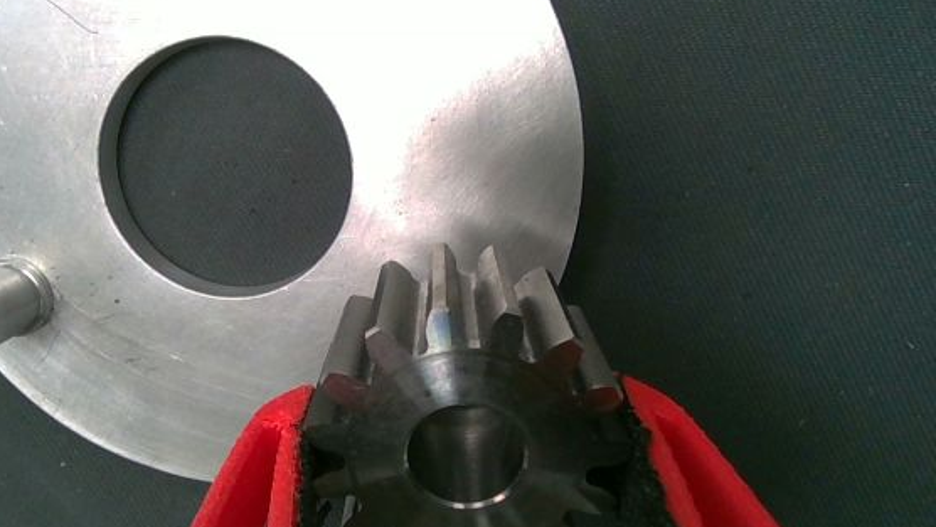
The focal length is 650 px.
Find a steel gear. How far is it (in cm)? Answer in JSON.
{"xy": [463, 420], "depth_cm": 8.2}
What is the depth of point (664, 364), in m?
0.132
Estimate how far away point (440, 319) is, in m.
0.083
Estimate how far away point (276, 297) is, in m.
0.127
